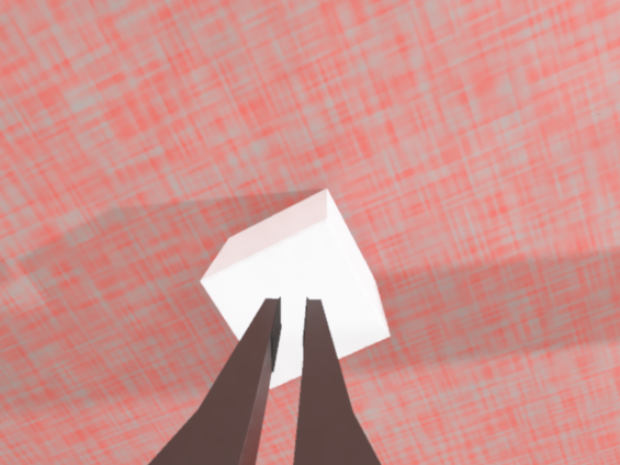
Determine the additional camera distance of pixel (397, 329) over pixel (323, 234). (Unit: centimetres) Format: JSON
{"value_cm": 8}

Determine the additional camera distance of pixel (599, 389) over the block near (293, 272). (Unit: centimetres) Format: JSON
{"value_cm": 8}

Determine the additional camera distance of pixel (96, 398) over pixel (153, 214). (Unit: centimetres) Format: JSON
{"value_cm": 4}

Let me check the distance from the block near (293, 272) to pixel (461, 350). (Unit: centimetres) Format: JSON
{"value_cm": 13}

Find the real distance, not the image one, between pixel (570, 184) and pixel (96, 398). (Unit: centimetres) Format: JSON
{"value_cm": 29}

What's the depth of pixel (461, 350) in this frame? (Unit: centimetres) Format: JSON
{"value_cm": 25}

